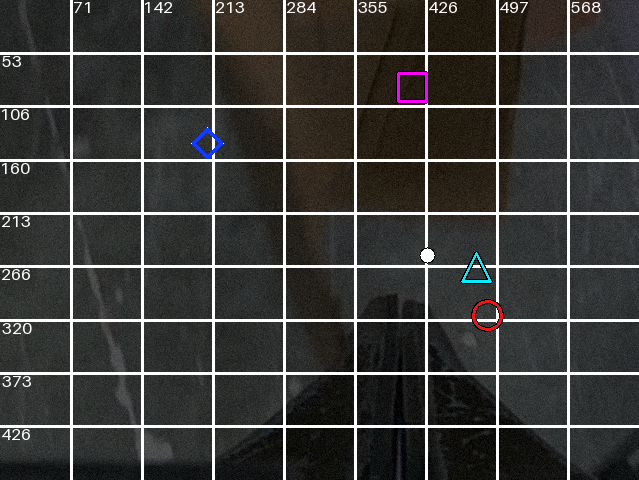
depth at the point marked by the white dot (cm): 48.5
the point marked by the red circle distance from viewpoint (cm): 51.5
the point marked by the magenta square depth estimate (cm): 25.8
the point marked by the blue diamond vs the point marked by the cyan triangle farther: point marked by the cyan triangle
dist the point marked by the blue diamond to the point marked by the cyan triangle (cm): 20.6
